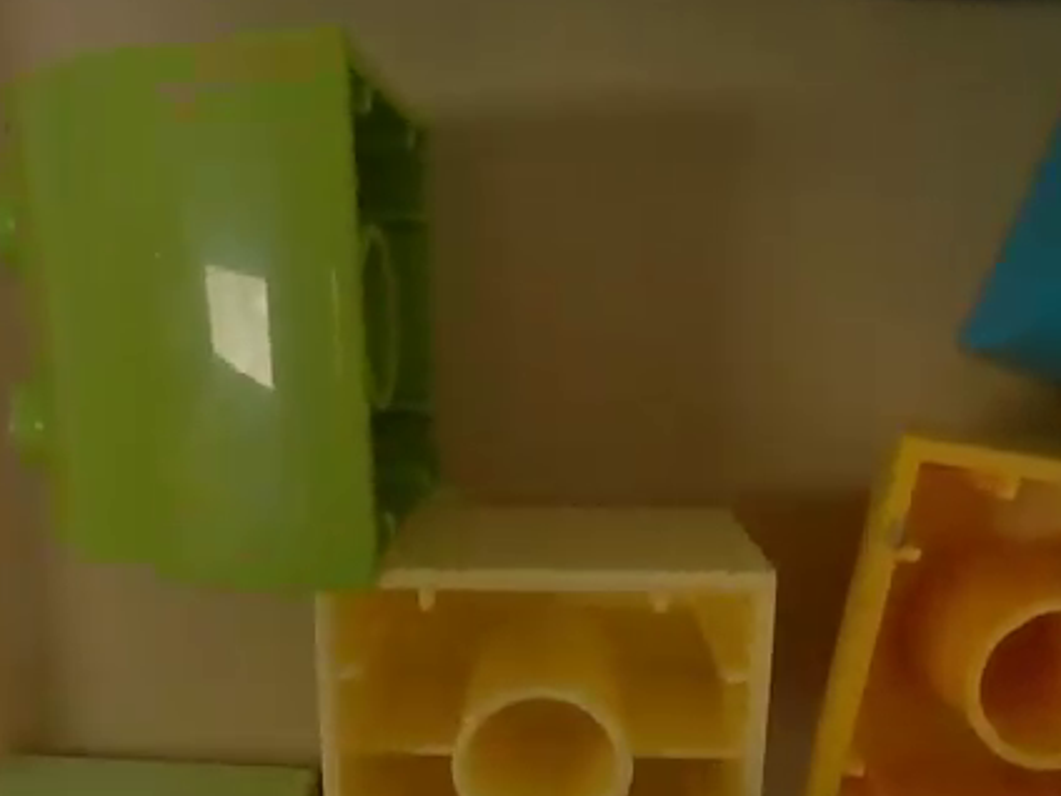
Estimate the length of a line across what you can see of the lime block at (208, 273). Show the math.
Actual size ≈ 3.4 cm
Edges: (196, 44), (225, 584)
Apparent size = √((225 − 196)² + (584 − 44)²) = 541 px
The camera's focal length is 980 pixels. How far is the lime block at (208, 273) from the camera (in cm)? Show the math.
Depth = focal length × actual size / apparent size = 980 × 3.4 / 541 = 6.2 cm
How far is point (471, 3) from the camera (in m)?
0.086
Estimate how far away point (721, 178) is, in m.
0.089
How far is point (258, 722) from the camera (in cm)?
10.2
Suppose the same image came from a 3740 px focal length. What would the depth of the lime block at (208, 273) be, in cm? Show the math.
Depth = focal length × actual size / apparent size = 3740 × 3.4 / 541 = 23.5 cm
